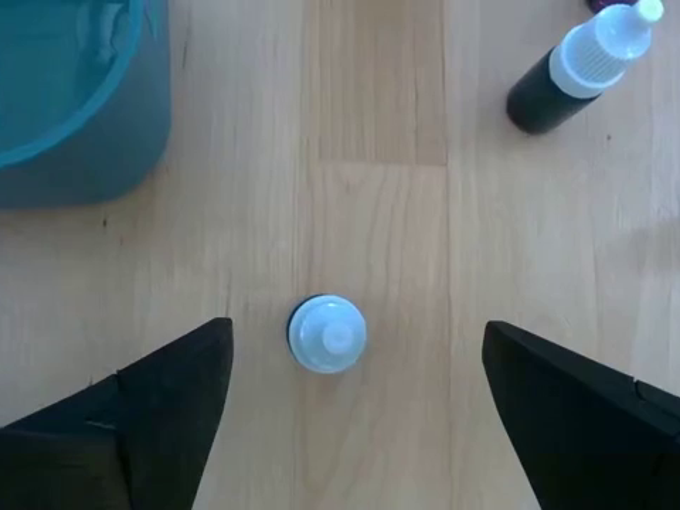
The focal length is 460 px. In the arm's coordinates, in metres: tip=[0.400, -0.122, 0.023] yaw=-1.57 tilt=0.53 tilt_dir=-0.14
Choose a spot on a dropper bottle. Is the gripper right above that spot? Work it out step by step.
Dropper bottle: at (325, 336)
Where the gripper would land: (356, 339)
Gap right in the image ≈ -0.009 m
Gap up in the image ≈ 0.001 m
Image right, in the arm's axes = (cos(yaw), sin(yaw)) = (cos(-1.57), sin(-1.57)) = (0.001, -1.000)
Image up, in the arm's axes = (-sin(yaw), cos(yaw)) = (1.000, 0.001)
Move = gap right × image right + gap up × image up = -0.009 × (0.001, -1.000) + 0.001 × (1.000, 0.001) = (0.001, 0.009) m
Goal = tip + move = (0.400, -0.122) + (0.001, 0.009) = (0.401, -0.113) m
Length of the move = √(0.001² + 0.009²) = 0.009 m
Lined up (within 0.02 m)? 0.009 < 0.02, so yes
